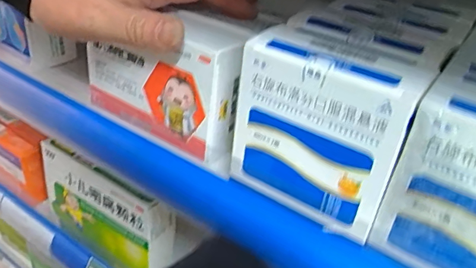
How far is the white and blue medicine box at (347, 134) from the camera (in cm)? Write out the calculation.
Endpoints: (425, 56), (347, 237)
Physical span: about 10.9 cm
Span in the image = sqrt((425 - 347)^2 + (237 - 56)^2) = 197 px
Focal length: about 410 px
Distance from the camera = focal length * physical span / span in the image = 410 * 10.9 / 197 = 22.7 cm
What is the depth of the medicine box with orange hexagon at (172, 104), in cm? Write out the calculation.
Endpoints: (90, 94), (237, 94)
Physical span: about 10.8 cm
Span in the image = 237 - 90 = 147 px
Distance from the camera = focal length * physical span / span in the image = 410 * 10.8 / 147 = 30.1 cm
